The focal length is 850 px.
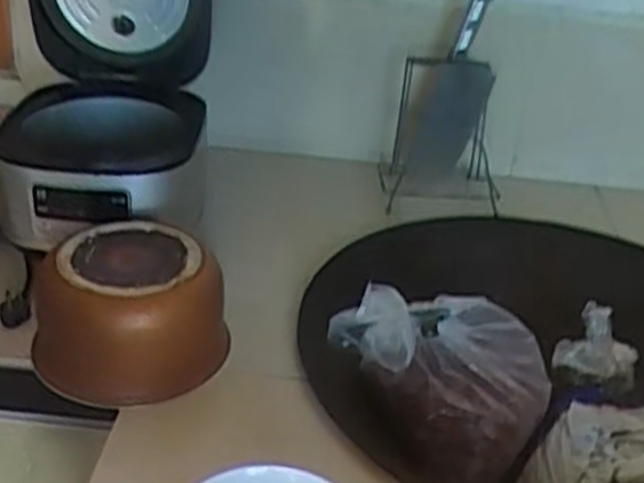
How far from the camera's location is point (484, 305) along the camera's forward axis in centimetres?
103.4

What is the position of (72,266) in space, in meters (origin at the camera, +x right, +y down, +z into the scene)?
(-0.250, 0.025, 0.854)

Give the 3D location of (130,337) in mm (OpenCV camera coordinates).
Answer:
(-184, 92, 821)

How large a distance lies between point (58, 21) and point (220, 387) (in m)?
0.677

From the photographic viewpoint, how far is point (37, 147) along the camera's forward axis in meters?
1.108

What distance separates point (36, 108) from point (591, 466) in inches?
32.98

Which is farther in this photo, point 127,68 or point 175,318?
point 127,68

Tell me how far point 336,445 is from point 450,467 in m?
0.170

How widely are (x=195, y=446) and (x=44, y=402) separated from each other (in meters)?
0.173

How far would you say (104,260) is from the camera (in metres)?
0.865

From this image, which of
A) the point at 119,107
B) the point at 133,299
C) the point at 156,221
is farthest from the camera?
the point at 119,107

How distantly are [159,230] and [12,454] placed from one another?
0.332 m

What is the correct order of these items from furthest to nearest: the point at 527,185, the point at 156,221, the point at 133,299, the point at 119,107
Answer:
the point at 527,185 > the point at 119,107 > the point at 156,221 > the point at 133,299

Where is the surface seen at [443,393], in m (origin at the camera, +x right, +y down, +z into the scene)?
(0.134, 0.168, 0.946)

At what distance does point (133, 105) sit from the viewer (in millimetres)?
1215

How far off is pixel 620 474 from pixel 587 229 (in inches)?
23.73

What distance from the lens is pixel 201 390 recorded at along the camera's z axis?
0.859m

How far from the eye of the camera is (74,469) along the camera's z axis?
100.5 centimetres

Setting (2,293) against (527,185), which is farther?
(527,185)

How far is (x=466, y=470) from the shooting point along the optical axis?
914 mm

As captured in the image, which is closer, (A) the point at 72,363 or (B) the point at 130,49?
(A) the point at 72,363

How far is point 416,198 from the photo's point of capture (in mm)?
1314

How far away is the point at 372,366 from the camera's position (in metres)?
0.971
